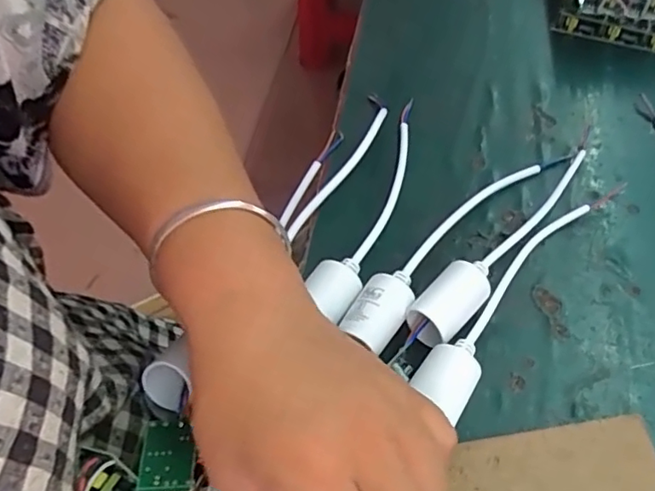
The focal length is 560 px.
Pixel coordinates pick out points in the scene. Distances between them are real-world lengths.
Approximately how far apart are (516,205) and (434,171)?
59 millimetres

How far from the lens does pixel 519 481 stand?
239 mm

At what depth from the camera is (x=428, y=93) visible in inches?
16.92

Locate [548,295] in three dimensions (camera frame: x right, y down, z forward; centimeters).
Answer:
(12.8, 2.8, 30.6)

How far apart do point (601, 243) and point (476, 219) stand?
7.9cm

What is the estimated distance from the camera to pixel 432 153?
38.6cm

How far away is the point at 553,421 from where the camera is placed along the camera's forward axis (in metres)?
0.257

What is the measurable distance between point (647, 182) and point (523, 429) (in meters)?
0.198

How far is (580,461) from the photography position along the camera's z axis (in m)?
0.241

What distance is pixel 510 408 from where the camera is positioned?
0.876 feet

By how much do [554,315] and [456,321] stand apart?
58mm

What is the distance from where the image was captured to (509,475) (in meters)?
0.241

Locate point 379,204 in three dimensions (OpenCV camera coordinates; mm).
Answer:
(37, -25, 371)

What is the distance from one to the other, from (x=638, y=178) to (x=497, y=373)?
0.177 m

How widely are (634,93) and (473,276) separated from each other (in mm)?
241

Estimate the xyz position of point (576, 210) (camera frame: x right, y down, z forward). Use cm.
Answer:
(15.8, -2.3, 33.7)

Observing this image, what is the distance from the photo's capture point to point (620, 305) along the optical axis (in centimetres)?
29.3

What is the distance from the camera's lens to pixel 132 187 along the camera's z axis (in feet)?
0.976
